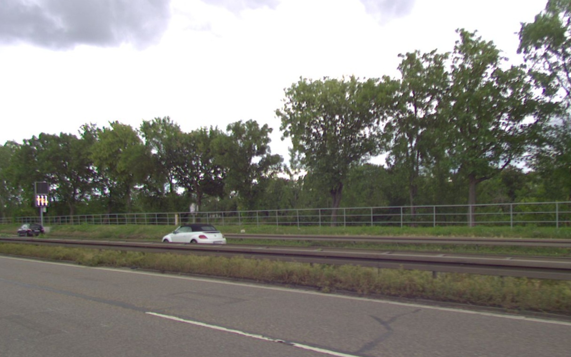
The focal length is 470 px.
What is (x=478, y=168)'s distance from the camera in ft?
87.0

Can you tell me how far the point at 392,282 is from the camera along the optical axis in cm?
898

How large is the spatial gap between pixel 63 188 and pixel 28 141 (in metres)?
7.77

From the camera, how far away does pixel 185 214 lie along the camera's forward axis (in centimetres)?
5001

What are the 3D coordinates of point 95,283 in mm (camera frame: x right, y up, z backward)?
(-4829, -2605, -11819)

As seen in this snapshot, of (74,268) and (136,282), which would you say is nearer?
(136,282)

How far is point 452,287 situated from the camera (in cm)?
828

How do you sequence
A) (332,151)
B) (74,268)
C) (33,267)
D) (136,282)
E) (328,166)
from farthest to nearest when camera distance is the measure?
1. (332,151)
2. (328,166)
3. (33,267)
4. (74,268)
5. (136,282)

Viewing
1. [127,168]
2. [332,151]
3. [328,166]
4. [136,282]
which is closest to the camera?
[136,282]

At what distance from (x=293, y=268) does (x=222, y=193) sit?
139 ft

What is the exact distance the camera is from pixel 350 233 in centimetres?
2747

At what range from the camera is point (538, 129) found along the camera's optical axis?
85.0ft

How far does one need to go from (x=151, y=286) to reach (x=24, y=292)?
8.92 feet

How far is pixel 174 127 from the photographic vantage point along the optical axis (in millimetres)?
53736

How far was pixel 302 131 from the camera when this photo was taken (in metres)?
33.6

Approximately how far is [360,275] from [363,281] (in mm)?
126

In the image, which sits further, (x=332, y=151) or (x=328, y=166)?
(x=332, y=151)

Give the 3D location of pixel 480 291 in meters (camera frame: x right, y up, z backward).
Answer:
(3.39, -1.90, -7.96)

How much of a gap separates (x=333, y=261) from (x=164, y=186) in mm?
42388

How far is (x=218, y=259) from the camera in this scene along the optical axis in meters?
12.9

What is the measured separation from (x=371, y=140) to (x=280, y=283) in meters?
25.6

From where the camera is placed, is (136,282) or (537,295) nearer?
(537,295)

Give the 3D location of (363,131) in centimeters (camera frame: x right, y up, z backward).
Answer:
(625, 367, -3809)
